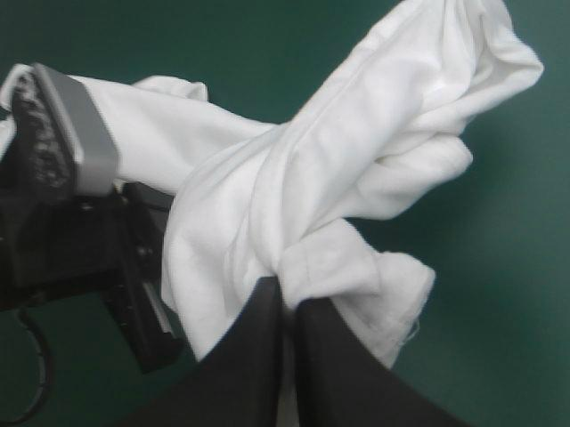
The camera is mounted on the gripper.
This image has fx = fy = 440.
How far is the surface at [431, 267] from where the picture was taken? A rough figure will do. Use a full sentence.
The z-distance from the camera to the surface at [431, 267] is 27 cm.
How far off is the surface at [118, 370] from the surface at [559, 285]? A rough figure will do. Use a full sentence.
The distance of the surface at [559, 285] from the surface at [118, 370] is about 31 cm.
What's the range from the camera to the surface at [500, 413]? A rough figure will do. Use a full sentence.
The estimated depth of the surface at [500, 413] from the camera is 24 cm.
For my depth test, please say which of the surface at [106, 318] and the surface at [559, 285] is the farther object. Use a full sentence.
From the camera's viewpoint, the farther of the surface at [106, 318] and the surface at [559, 285] is the surface at [106, 318].
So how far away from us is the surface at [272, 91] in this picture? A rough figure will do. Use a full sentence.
The range from the camera to the surface at [272, 91] is 32 cm.
